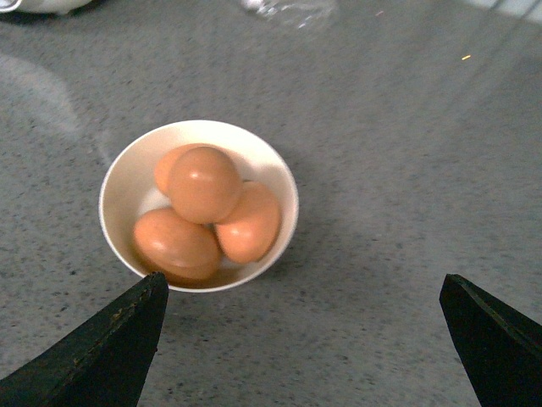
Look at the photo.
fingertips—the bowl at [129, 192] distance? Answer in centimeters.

Approximately 15.9 centimeters.

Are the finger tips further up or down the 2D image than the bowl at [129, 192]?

The finger tips are further down in the 2D image.

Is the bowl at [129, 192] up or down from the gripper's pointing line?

Go down.

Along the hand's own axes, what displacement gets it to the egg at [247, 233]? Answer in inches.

The gripper should go 0.9 inches left, 1.9 inches down and 3.8 inches forward.

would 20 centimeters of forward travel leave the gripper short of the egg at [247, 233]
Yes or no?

no

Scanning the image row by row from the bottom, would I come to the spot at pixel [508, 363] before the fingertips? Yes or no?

Yes.

